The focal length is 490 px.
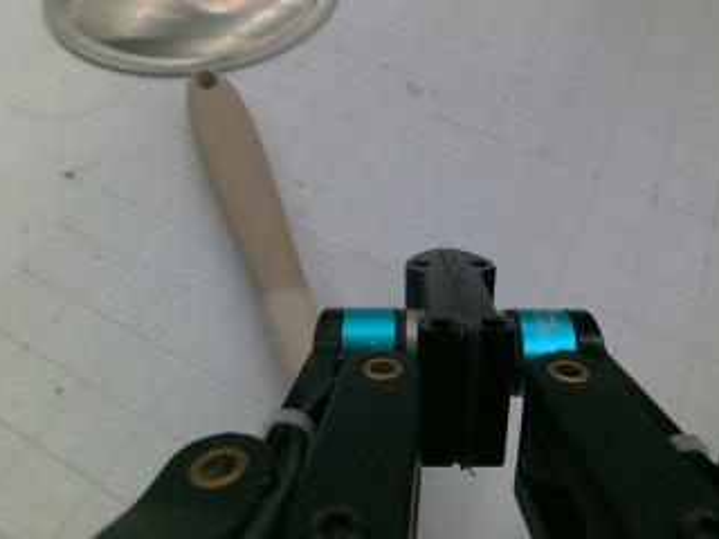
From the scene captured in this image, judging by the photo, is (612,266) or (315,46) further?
(315,46)

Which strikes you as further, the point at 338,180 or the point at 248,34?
the point at 248,34

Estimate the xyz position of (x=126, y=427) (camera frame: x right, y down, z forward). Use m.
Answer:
(-0.067, 0.046, 0.147)

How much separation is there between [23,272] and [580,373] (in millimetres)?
183

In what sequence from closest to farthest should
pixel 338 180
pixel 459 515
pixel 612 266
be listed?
pixel 459 515 → pixel 612 266 → pixel 338 180

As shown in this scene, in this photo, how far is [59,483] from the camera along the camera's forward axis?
140mm

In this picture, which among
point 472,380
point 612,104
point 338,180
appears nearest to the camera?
point 472,380

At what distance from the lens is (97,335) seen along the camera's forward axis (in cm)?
16.3

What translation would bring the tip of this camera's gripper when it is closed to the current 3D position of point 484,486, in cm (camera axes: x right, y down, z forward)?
(1.7, 5.4, 2.3)

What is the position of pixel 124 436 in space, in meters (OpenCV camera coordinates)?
(-0.067, 0.048, 0.146)

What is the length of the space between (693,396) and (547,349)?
0.360ft

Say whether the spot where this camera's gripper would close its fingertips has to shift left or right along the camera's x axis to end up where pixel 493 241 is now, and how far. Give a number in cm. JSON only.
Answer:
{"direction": "right", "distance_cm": 3.1}

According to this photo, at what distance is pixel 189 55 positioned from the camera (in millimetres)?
230

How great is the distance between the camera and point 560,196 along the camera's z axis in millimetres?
187

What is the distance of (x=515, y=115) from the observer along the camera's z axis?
211mm

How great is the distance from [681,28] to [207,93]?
0.24 m

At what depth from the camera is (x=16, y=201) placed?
19.3 centimetres

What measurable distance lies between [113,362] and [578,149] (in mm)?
192

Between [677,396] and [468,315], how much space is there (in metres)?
0.12

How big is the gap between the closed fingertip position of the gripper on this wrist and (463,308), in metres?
0.04

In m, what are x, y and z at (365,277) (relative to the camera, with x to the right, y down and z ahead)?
(0.002, 0.003, 0.171)

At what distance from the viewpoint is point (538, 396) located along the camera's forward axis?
0.06m

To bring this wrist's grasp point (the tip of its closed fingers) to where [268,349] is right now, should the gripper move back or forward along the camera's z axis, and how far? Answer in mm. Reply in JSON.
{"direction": "forward", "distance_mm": 46}

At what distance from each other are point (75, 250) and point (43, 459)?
0.07 meters

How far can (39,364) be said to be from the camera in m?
0.16

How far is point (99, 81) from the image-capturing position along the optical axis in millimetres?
227

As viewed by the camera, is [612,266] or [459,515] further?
[612,266]
